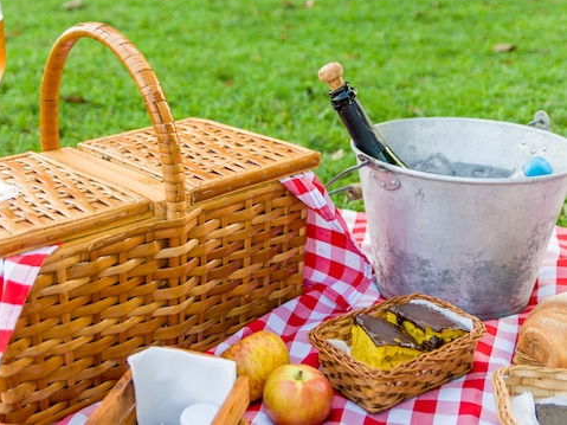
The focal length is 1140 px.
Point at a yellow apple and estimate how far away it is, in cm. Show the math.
Location: (258, 359)
Edge pixels: (250, 398), (270, 332)
Size in pixels = sqrt((270 - 250)**2 + (398 - 332)**2) = 69 px
Real size ~ 6.6 cm
Depth = focal length * real size / size in pixels = 1140 * 6.6 / 69 = 109.0 cm
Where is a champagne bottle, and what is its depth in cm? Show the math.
Location: (355, 116)
Edge pixels: (322, 66), (401, 167)
Size in pixels = sqrt((401 - 322)**2 + (167 - 66)**2) = 128 px
Real size ~ 13.5 cm
Depth = focal length * real size / size in pixels = 1140 * 13.5 / 128 = 120.2 cm
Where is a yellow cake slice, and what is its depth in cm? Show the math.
Location: (425, 324)
Edge pixels: (387, 310), (464, 334)
Size in pixels = sqrt((464 - 387)**2 + (334 - 310)**2) = 81 px
Real size ~ 7.7 cm
Depth = focal length * real size / size in pixels = 1140 * 7.7 / 81 = 108.4 cm
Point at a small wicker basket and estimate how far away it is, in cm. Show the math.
Location: (398, 377)
Edge pixels: (322, 365), (471, 355)
Size in pixels = sqrt((471 - 322)**2 + (365 - 355)**2) = 149 px
Real size ~ 14.0 cm
Depth = focal length * real size / size in pixels = 1140 * 14.0 / 149 = 107.1 cm
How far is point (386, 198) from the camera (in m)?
1.199
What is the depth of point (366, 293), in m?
1.294
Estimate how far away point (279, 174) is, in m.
1.168
